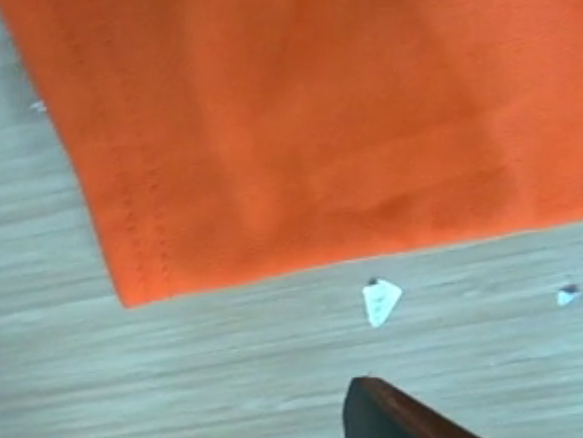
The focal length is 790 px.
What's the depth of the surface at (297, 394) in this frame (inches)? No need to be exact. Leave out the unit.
9
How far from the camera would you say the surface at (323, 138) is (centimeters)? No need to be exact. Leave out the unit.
17
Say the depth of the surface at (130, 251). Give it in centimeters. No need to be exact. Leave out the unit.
19
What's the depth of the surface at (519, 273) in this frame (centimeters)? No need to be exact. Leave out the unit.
21
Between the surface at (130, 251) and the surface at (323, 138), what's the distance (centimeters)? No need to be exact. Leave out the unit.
5
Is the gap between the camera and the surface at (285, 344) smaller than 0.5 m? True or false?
True.
